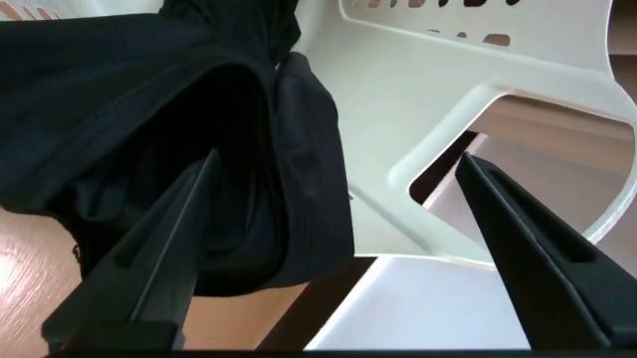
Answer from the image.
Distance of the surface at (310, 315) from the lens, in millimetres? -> That's 593 millimetres.
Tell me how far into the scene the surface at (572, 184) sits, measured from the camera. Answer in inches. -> The camera is 17.6 inches from the surface at (572, 184).
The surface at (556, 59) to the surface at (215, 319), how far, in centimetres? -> About 58.6 centimetres apart.
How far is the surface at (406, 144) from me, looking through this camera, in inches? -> Maybe 10.3 inches.
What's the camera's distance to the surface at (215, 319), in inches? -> Somewhere near 22.1 inches.
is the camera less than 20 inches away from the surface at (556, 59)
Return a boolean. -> true
